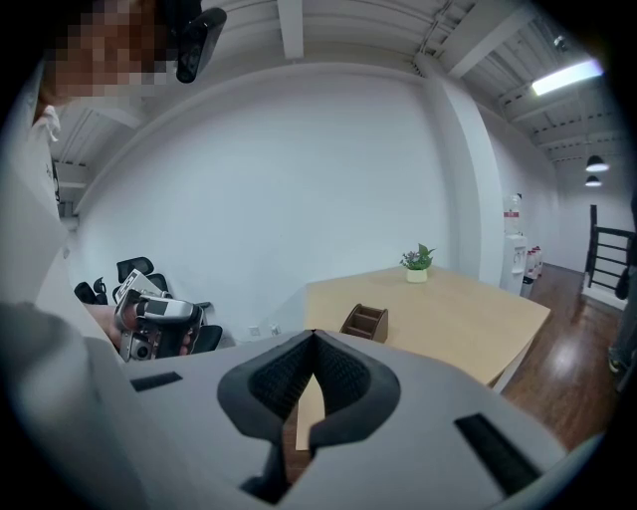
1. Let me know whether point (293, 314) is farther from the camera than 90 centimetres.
Yes.
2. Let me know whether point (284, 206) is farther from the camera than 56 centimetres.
Yes.
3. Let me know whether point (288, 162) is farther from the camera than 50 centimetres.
Yes.
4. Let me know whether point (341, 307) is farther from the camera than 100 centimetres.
No.
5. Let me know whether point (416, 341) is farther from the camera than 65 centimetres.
No.
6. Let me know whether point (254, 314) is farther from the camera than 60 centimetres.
Yes.
